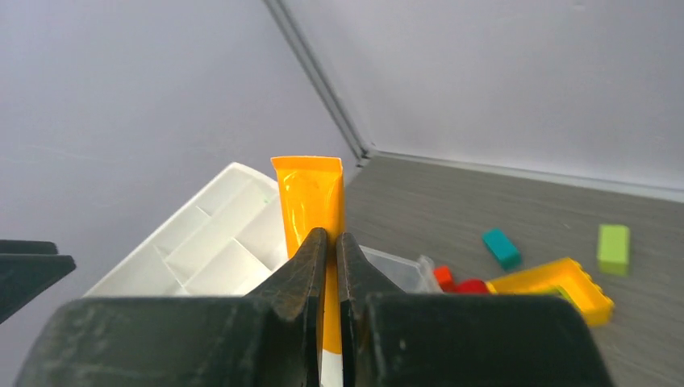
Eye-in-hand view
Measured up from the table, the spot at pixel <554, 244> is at 0 centimeters.
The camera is 41 centimeters above the table.
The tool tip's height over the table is 31 centimeters.
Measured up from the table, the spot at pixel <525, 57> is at 19 centimeters.
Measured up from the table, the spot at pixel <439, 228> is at 0 centimeters.
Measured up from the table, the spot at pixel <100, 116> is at 37 centimeters.
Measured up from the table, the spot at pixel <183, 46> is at 39 centimeters.
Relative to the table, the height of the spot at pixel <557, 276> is 2 centimeters.
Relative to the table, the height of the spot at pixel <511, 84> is 15 centimeters.
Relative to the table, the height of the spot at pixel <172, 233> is 25 centimeters.
